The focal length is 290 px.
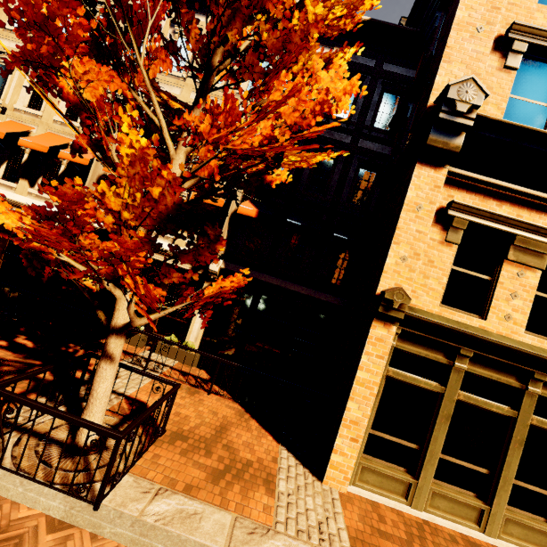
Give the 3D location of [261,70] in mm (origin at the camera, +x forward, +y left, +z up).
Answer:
(4233, 175, 3031)

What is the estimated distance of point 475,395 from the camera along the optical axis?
19.5 feet

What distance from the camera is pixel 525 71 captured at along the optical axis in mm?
6210

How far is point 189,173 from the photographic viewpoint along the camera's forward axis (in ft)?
11.9

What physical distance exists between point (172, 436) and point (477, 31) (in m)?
10.6

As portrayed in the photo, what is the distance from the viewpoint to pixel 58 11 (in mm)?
2843

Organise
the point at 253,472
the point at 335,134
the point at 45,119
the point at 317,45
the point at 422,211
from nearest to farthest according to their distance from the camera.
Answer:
the point at 317,45, the point at 253,472, the point at 422,211, the point at 335,134, the point at 45,119

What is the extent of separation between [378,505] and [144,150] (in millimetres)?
7532

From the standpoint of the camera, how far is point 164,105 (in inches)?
214

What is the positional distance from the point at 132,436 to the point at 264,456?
307cm

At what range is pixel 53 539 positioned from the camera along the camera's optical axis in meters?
3.49

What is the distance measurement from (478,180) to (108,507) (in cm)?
865

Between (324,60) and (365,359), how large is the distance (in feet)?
18.9

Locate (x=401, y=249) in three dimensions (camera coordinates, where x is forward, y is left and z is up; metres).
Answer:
(5.96, -2.70, 0.51)

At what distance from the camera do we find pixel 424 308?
6118 mm

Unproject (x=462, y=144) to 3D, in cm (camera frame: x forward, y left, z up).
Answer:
(592, -399, 271)

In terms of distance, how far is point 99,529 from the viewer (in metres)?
3.69

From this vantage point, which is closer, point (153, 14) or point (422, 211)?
point (153, 14)

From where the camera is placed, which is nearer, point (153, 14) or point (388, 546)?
point (153, 14)

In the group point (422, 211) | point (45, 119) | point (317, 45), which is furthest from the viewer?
point (45, 119)

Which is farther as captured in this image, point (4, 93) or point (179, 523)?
point (4, 93)

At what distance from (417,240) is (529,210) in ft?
8.49

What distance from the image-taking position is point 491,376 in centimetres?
585
